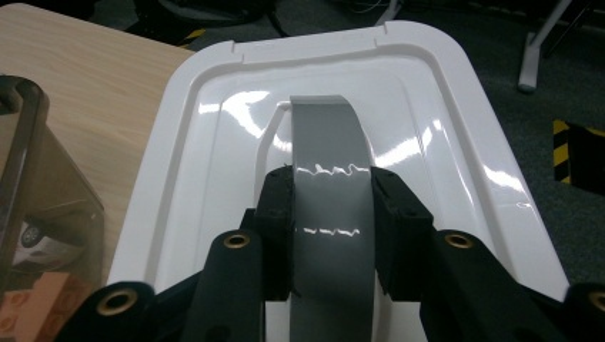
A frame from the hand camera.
Q: Pick the nearer of pixel [471, 218] and pixel [284, 96]. Use a full sentence.
A: Measured from the camera, the closer of pixel [471, 218] and pixel [284, 96] is pixel [471, 218].
Q: I wonder if pixel [163, 151] is further away from the camera than pixel [490, 240]. Reply YES or NO.
A: YES.
Q: Tell me how far into the scene pixel [316, 81] sits, measured from the camera. (Unit: centimetres) Use a full sentence.
A: Measured from the camera, pixel [316, 81] is 17.5 cm away.
Q: How far does the camera sit from pixel [365, 63], in centimetres? Use a full sentence.
A: Pixel [365, 63] sits 17.7 cm from the camera.
Q: Pixel [471, 218] to pixel [284, 96], how far, in centimetres? Use a full sentence.
A: The distance from pixel [471, 218] to pixel [284, 96] is 11.1 cm.
Q: Depth to pixel [26, 174], please. (Unit: centimetres) Use a full sentence.
A: The range from the camera to pixel [26, 174] is 16.7 cm.
Q: What distance separates pixel [365, 63] from pixel [490, 240], in centimetres? Use a full sentence.
A: The actual distance between pixel [365, 63] and pixel [490, 240] is close to 11.6 cm.
